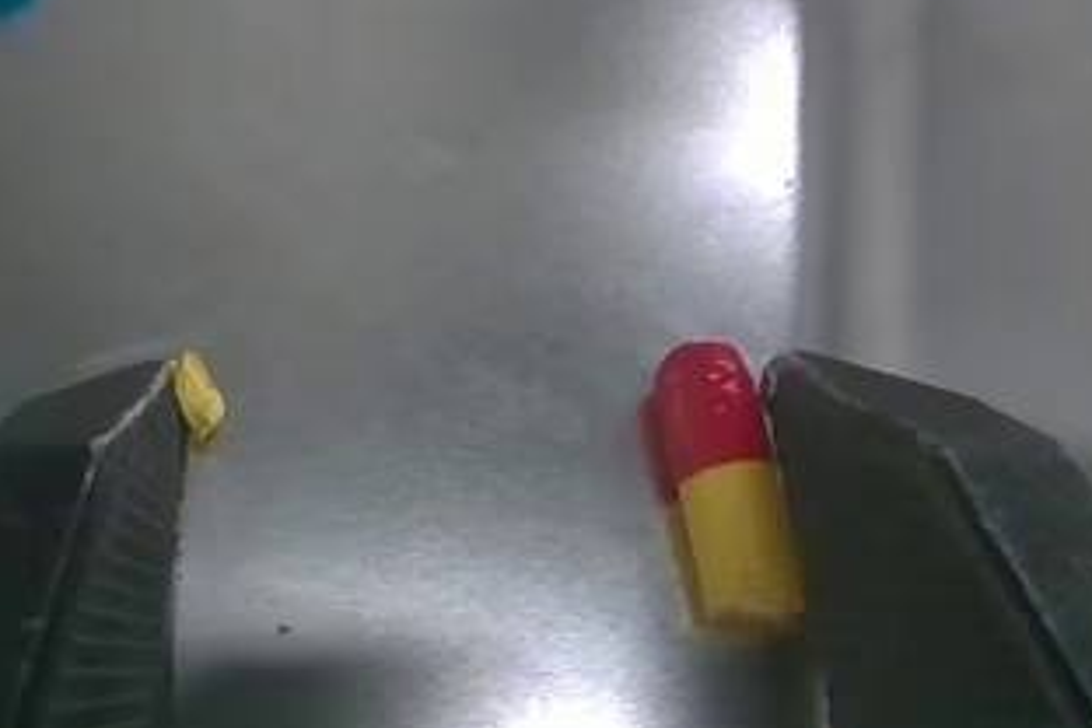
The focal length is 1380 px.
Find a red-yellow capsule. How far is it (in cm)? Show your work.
Location: (712, 425)
Endpoints: (694, 346), (754, 626)
Apparent size = sqrt((754 - 694)^2 + (626 - 346)^2) = 286 px
Actual size: about 2.1 cm
Distance = focal length * actual size / apparent size = 1380 * 2.1 / 286 = 10.1 cm
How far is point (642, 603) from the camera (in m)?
0.098
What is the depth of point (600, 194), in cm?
11.3
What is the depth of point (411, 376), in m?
0.105
